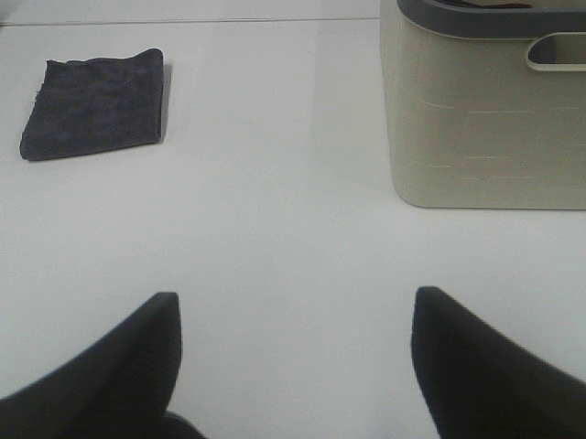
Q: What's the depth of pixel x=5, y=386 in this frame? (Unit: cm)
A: It's roughly 35.5 cm from the lens.
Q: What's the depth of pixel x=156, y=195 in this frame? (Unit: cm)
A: It's roughly 48.2 cm from the lens.
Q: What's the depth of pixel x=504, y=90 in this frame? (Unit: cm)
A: It's roughly 28.6 cm from the lens.
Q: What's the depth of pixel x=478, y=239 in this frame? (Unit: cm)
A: It's roughly 40.9 cm from the lens.
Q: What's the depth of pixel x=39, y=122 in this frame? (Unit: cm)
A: It's roughly 54.3 cm from the lens.
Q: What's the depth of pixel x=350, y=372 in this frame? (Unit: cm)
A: It's roughly 34.6 cm from the lens.
